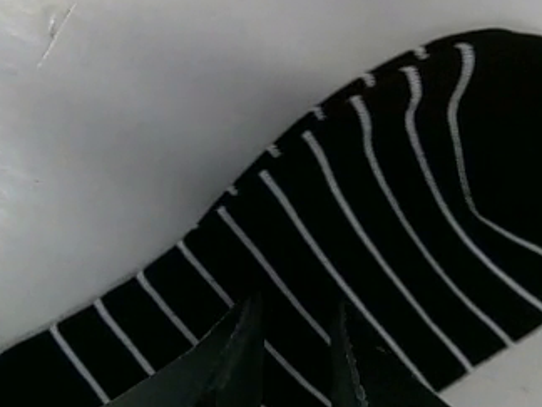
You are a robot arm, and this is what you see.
Is the spot at (143,101) nearer than 10 inches to the camera or not? Reply YES or NO.
Answer: YES
Estimate depth: the spot at (340,275). Tell me briefly.
Answer: It's 6.1 inches away.
What distance is the spot at (119,37) from the camera at? Tell me briefly.
Answer: Estimated at 5.2 inches.
How far from the spot at (119,37) is the spot at (288,141)? Tell me briefly.
Answer: Just about 1.6 inches.
How far away from the viewer does the spot at (189,260) sit? Tell me briefly.
Answer: 5.7 inches or so.
In this picture, how far from the camera is the spot at (143,285)? Tell me briefly.
Answer: 5.7 inches or so.
